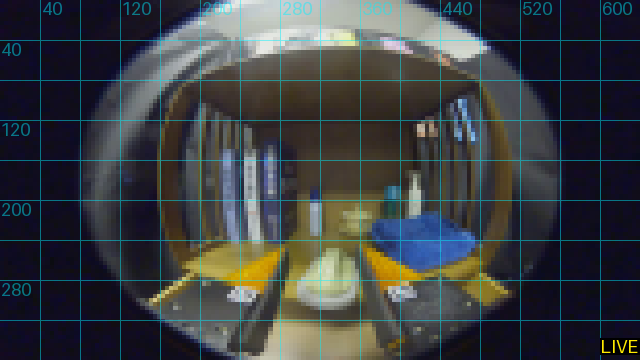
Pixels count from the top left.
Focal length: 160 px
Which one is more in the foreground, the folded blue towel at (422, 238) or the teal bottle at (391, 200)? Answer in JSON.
{"result": "folded blue towel"}
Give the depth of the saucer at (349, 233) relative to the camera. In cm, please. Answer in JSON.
{"result_cm": 38.6}
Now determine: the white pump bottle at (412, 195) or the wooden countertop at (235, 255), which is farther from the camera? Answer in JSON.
{"result": "white pump bottle"}
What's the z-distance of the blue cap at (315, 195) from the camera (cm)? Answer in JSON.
{"result_cm": 40.8}
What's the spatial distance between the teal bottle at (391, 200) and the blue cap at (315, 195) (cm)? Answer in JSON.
{"result_cm": 20.2}
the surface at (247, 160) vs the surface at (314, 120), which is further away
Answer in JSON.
{"result": "surface at (314, 120)"}
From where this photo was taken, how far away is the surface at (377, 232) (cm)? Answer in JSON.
{"result_cm": 31.5}
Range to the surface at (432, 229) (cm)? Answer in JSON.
{"result_cm": 24.0}
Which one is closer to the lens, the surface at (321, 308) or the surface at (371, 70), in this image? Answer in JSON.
{"result": "surface at (321, 308)"}
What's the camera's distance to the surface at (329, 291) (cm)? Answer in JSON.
{"result_cm": 14.7}
